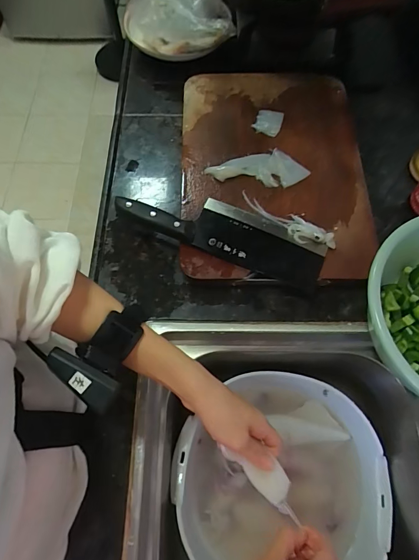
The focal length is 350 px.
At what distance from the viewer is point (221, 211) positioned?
0.490 m

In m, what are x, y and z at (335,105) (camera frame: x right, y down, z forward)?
(0.209, -0.289, 0.580)

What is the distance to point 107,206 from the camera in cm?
53.4

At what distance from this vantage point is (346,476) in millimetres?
519

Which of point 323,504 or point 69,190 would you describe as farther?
point 69,190

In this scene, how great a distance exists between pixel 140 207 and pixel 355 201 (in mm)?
309

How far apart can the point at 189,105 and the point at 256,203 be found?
0.214 meters

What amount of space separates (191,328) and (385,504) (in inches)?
14.22

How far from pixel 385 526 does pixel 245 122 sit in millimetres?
615

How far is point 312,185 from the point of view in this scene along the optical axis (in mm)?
520

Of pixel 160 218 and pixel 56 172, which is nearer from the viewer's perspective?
pixel 160 218

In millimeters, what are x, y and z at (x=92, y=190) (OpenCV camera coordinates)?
(-473, -361, 1408)

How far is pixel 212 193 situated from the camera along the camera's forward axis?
0.508 m

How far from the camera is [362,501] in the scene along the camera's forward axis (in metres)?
0.496

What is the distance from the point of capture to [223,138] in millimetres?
544

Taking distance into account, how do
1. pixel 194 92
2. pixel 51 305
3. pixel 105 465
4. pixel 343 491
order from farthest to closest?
1. pixel 194 92
2. pixel 343 491
3. pixel 105 465
4. pixel 51 305

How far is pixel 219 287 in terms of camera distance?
0.481 m

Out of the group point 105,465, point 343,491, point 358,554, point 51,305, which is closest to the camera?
point 51,305

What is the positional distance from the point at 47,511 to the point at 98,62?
1.736m

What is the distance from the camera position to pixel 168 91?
2.019 ft

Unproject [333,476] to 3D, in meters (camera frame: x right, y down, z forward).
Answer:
(0.187, 0.295, 0.525)

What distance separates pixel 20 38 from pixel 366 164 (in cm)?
171.7

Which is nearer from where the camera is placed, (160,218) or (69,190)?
(160,218)
